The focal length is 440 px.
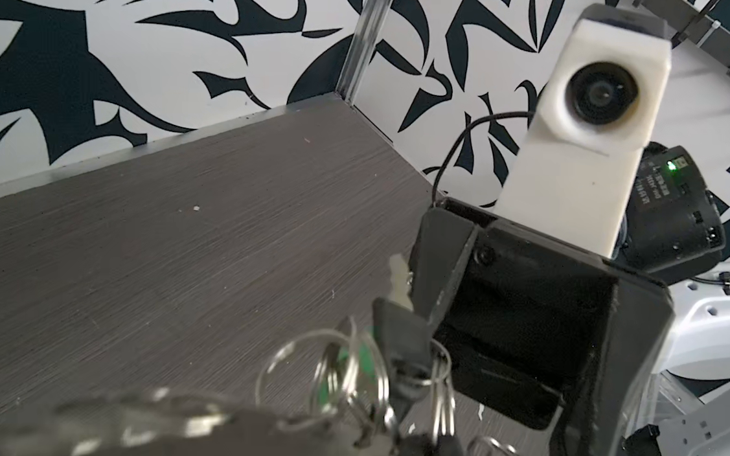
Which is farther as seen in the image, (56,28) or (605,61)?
(56,28)

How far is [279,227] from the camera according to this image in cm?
65.2

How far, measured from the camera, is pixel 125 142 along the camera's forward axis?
26.13 inches

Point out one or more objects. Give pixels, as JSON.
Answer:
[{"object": "key", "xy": [398, 331]}]

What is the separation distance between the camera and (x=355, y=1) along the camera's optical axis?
0.817 metres

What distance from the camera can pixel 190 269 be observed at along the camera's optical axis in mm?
564

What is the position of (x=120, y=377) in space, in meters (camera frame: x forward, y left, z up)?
(0.469, 0.234, -0.136)

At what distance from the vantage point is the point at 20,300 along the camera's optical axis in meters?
0.485

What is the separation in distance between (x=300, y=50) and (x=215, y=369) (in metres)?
0.536

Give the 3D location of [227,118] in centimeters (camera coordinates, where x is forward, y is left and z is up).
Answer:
(78.0, 22.7, 17.6)

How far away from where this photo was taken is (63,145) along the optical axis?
600 millimetres

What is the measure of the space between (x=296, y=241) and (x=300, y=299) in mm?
89

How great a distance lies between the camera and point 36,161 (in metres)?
0.590

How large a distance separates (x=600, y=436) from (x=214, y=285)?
20.31 inches

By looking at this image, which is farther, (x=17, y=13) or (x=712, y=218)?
(x=17, y=13)

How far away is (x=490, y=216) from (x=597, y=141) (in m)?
0.049

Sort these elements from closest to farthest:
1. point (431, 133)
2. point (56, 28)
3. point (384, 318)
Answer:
point (384, 318), point (56, 28), point (431, 133)

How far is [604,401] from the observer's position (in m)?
0.108
